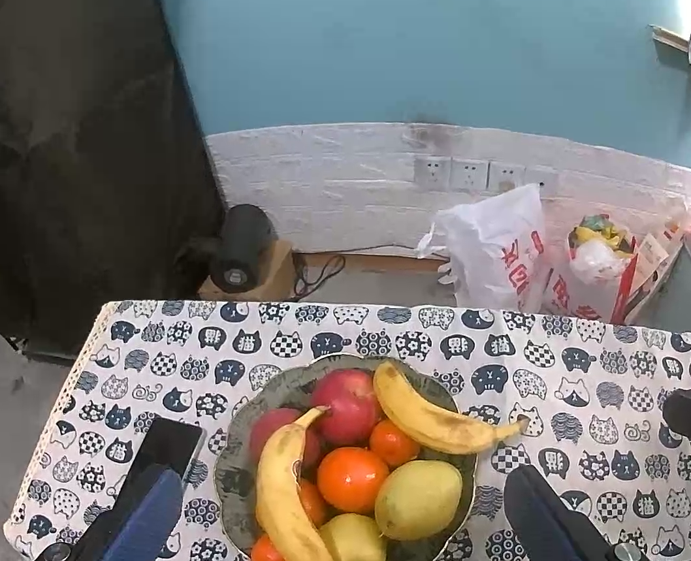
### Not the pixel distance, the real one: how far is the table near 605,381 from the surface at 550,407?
roughly 9.4 cm

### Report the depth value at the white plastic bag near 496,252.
roughly 79.7 cm

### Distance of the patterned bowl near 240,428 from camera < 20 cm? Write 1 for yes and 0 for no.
0

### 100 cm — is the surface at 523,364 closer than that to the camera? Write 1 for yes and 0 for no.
1

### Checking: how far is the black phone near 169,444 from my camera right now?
roughly 39.9 cm

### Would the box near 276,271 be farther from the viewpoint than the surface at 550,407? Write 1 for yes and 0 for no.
1

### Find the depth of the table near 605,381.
roughly 39.3 cm

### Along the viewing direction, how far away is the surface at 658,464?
roughly 31.6 cm

